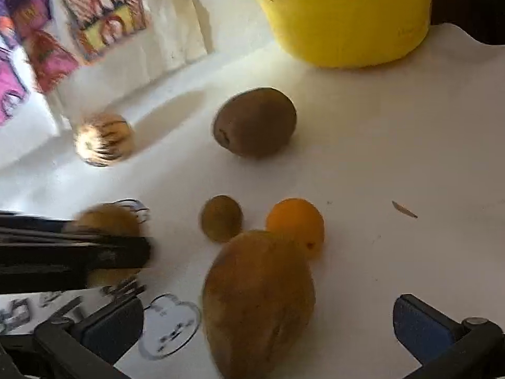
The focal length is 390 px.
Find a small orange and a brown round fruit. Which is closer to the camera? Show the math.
Small orange: pixel (293, 217), depth ~ 21.2 cm
Brown round fruit: pixel (221, 217), depth ~ 23.8 cm
Compare the depths: 21.2 < 23.8
Closer to the camera: small orange
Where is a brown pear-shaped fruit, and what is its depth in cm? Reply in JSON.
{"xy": [262, 317], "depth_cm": 15.4}
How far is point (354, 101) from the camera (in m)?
0.329
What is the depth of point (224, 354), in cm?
16.1
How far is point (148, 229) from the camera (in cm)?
27.3
